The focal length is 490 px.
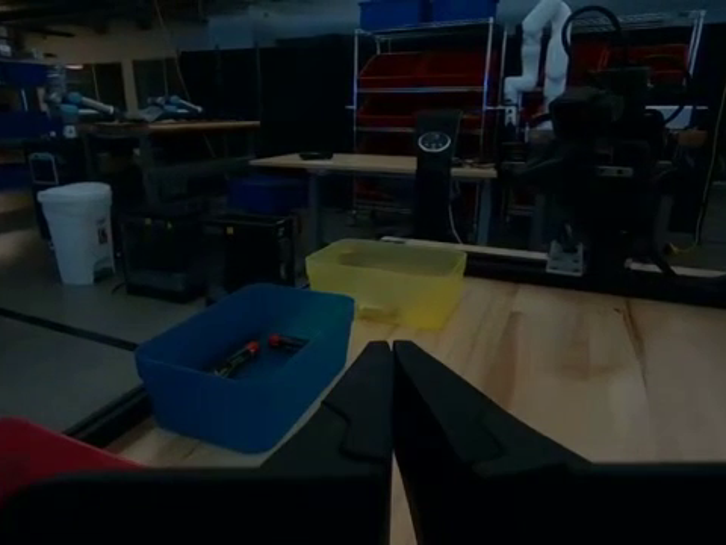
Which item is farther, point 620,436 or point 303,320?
point 303,320

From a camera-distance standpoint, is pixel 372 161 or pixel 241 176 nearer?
pixel 372 161

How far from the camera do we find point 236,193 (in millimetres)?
3581

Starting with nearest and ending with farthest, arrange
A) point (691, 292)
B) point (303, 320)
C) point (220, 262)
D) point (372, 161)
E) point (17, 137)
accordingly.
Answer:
1. point (303, 320)
2. point (691, 292)
3. point (220, 262)
4. point (372, 161)
5. point (17, 137)

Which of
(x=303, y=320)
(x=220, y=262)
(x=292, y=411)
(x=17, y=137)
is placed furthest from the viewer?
(x=17, y=137)

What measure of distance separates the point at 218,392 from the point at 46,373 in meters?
2.124

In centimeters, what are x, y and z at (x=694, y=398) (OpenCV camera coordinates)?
(29.8, 11.4, 44.5)

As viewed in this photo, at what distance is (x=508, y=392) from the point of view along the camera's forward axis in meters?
0.451

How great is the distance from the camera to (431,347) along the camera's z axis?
1.763 ft

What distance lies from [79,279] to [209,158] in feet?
4.783

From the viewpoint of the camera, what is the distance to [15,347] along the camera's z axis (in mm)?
2254

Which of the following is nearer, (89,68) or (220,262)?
(220,262)

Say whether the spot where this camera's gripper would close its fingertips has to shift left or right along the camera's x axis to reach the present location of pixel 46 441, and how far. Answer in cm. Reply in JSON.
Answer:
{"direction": "left", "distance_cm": 18.9}

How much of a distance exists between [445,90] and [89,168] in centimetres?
263.4

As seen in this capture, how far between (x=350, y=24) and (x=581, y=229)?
12.907 ft

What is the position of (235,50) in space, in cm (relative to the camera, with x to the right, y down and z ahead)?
(-115.8, -200.1, 439.6)

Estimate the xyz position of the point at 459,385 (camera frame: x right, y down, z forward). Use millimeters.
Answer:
(16, 19, 82)

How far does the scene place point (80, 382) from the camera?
1.967 metres

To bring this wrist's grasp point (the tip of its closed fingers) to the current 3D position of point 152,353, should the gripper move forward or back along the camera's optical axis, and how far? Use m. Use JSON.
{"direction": "forward", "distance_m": 0.287}

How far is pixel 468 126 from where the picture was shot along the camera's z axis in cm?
362.6

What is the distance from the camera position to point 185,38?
14.929 ft

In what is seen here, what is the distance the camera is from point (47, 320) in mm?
2565

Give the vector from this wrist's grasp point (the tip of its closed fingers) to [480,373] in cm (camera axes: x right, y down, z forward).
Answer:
(10.8, 7.9, 37.4)

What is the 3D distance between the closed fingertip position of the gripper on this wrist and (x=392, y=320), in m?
0.477

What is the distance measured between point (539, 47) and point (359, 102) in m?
1.664

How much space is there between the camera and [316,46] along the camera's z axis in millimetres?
4154

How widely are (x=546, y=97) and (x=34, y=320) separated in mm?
2941
